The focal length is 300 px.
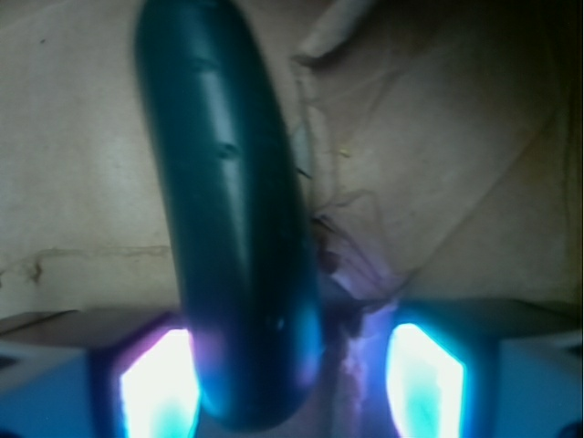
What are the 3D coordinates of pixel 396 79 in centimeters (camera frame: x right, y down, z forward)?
(2.5, -3.0, 6.1)

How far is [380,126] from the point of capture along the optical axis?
0.201 feet

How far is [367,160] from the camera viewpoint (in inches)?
2.43

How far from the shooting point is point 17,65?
6.6 centimetres

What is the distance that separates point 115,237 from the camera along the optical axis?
0.214 feet

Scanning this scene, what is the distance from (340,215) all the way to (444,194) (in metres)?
0.02

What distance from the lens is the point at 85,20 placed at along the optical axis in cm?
6.5

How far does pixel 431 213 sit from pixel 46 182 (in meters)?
0.09

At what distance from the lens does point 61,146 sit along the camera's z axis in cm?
6.6

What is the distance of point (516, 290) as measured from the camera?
60 mm

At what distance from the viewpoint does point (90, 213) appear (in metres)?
0.07

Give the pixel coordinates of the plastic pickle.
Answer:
(233, 210)

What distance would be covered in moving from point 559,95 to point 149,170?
0.301ft

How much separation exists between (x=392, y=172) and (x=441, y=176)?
1.0cm

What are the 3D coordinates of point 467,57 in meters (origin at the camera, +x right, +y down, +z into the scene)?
(0.040, -0.035, 0.060)
